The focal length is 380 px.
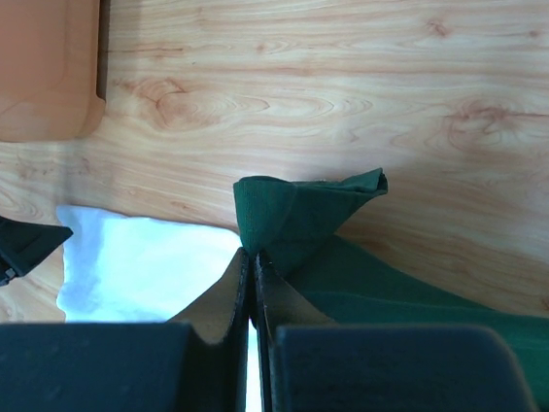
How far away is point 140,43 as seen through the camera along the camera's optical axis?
1.397 ft

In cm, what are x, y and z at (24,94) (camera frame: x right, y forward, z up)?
(-25.9, 37.4, 11.6)

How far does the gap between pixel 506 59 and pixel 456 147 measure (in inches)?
2.42

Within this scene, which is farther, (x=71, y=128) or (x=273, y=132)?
(x=71, y=128)

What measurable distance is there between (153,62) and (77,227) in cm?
25.5

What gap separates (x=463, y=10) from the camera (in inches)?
10.13

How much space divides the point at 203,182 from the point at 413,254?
0.700 ft

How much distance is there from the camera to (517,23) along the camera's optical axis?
24.2 cm

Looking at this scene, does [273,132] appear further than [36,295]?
No

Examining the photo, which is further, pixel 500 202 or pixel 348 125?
pixel 348 125

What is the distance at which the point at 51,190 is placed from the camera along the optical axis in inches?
21.66

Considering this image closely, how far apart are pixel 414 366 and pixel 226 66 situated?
367 millimetres

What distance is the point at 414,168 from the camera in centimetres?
28.0

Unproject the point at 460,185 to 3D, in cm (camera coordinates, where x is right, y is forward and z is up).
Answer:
(12.8, 26.5, 1.5)

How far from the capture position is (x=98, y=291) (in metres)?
0.498

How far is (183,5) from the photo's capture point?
0.387 m

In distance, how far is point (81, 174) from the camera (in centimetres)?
50.5

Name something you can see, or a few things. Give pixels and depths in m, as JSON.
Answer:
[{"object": "green sleeve", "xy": [299, 211], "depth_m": 0.170}]
